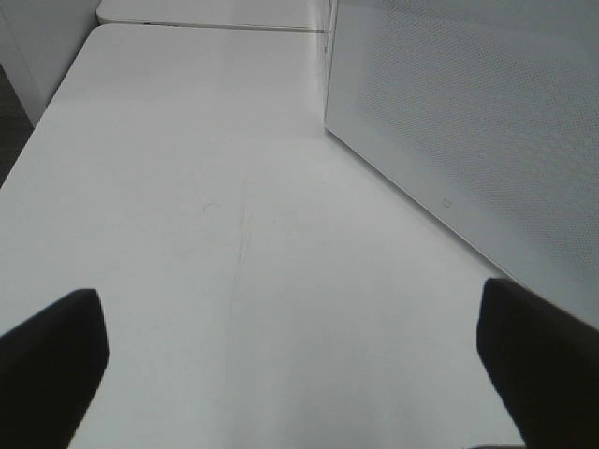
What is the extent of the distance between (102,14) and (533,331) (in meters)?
0.776

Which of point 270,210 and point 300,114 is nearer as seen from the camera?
point 270,210

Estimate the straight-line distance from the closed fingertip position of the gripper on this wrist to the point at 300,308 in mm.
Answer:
275

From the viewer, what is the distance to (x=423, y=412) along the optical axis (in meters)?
0.337

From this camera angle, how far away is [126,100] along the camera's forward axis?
0.575 meters

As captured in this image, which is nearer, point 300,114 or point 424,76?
point 424,76

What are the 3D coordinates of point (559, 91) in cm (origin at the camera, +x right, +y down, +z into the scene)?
(16.9, -7.3, 30.1)

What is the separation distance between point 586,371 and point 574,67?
263 millimetres

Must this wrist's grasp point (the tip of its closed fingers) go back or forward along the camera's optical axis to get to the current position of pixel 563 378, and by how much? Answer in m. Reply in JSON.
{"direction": "back", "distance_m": 0.031}

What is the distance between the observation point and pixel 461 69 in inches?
13.99

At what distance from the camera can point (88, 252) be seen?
1.390 ft

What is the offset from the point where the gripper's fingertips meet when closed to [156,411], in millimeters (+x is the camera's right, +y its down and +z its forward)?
(-101, 116, 212)

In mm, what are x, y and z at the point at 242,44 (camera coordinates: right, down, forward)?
(-79, -230, 668)

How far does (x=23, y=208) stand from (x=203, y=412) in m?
0.278

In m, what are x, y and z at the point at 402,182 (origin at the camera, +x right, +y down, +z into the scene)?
(0.109, -0.022, 0.478)

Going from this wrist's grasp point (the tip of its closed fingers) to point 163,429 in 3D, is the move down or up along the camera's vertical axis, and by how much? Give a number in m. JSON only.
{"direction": "down", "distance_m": 0.126}

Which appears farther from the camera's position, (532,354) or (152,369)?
(152,369)

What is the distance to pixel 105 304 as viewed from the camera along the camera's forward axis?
38.9 centimetres

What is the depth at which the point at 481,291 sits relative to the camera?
15.99 inches

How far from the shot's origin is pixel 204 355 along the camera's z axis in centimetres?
36.1

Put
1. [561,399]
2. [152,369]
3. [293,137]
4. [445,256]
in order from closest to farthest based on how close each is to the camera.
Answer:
[561,399]
[152,369]
[445,256]
[293,137]

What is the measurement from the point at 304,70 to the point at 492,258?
1.153 ft

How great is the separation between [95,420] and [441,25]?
1.260 feet

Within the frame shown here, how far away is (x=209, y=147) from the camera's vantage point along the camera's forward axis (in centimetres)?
52.2

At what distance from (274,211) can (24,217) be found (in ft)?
0.788

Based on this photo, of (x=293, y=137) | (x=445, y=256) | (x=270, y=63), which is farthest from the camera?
(x=270, y=63)

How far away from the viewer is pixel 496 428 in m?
0.331
